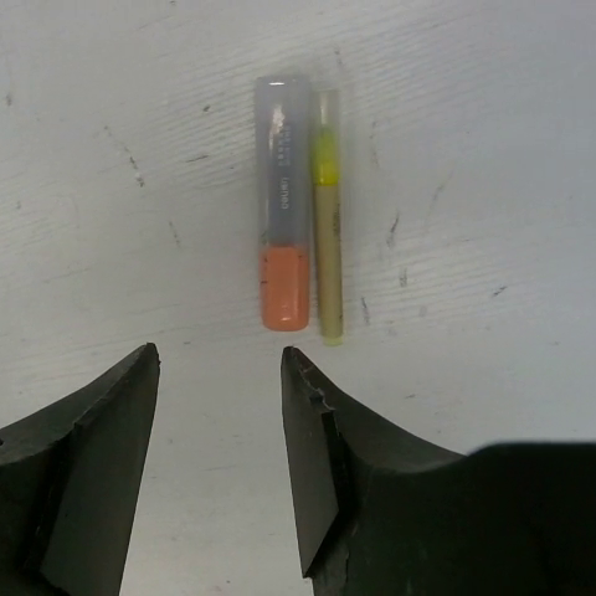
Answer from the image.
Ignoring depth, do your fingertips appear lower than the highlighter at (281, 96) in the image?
Yes.
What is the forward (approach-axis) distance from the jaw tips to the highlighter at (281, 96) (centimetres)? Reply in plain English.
For the fingertips to be even with the highlighter at (281, 96), the arm must advance 12 cm.
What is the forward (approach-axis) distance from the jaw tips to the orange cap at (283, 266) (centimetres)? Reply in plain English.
For the fingertips to be even with the orange cap at (283, 266), the arm must advance 8 cm.
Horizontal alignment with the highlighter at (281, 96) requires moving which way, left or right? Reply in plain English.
To bring the tool in line with the highlighter at (281, 96), nudge it right.
